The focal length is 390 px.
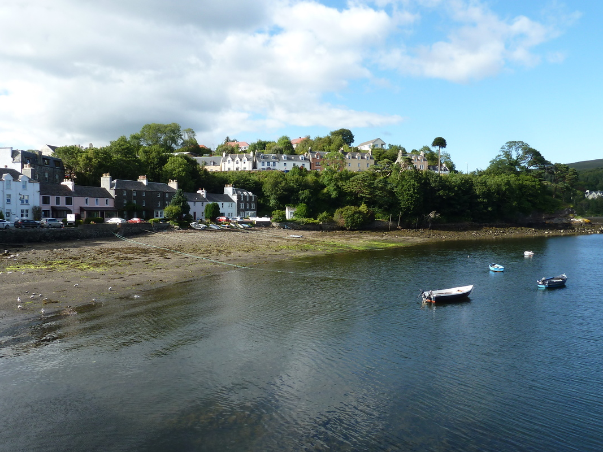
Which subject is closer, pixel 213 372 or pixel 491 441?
pixel 491 441

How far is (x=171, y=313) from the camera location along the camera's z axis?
25600mm

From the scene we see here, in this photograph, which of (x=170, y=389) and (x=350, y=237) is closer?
(x=170, y=389)

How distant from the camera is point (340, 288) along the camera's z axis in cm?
3476

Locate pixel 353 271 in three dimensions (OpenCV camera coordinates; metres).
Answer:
(5.72, 5.04, 43.01)

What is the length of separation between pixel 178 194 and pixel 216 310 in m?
49.2

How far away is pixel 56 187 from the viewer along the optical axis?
63.7 m

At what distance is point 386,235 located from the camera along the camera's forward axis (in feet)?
260

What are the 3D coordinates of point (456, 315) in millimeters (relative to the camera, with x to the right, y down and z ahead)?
(11051, 6391, 27979)

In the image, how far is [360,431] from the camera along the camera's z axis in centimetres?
1377

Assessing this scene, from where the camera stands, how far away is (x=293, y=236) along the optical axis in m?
68.5

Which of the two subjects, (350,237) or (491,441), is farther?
(350,237)

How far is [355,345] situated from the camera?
21601 mm

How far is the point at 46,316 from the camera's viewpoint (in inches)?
920

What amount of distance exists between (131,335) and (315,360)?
10300 mm

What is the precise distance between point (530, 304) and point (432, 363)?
55.2 ft

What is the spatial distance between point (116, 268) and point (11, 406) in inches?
931

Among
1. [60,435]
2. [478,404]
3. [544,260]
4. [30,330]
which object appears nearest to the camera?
[60,435]

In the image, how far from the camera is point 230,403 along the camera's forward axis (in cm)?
1521

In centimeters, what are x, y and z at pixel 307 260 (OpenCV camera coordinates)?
(78, 444, 4944)

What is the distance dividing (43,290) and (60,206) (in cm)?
4088

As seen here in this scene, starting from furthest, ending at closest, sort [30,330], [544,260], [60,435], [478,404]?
[544,260]
[30,330]
[478,404]
[60,435]

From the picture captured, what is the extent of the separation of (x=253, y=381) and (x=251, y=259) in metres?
30.9
